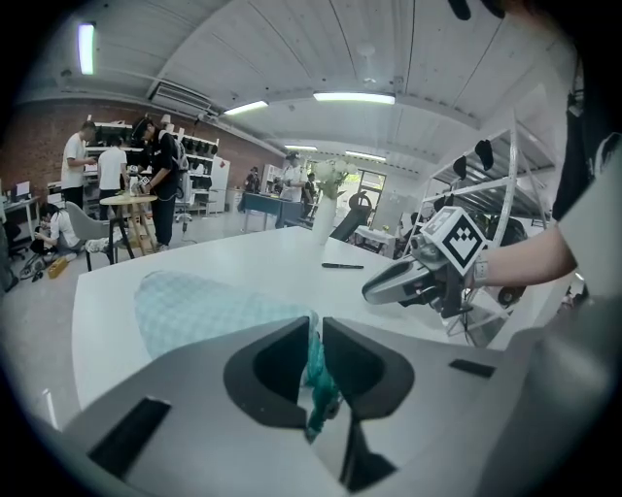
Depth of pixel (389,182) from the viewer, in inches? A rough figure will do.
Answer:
191 inches, roughly.
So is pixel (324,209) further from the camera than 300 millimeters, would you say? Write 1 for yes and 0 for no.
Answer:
1
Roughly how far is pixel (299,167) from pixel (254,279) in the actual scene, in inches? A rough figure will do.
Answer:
roughly 104 inches
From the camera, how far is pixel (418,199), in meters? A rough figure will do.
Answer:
Approximately 4.24 meters.
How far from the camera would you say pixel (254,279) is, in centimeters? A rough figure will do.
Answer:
Looks like 27 centimeters.
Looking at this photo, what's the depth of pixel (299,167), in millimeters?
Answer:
I'd say 2444 millimeters.
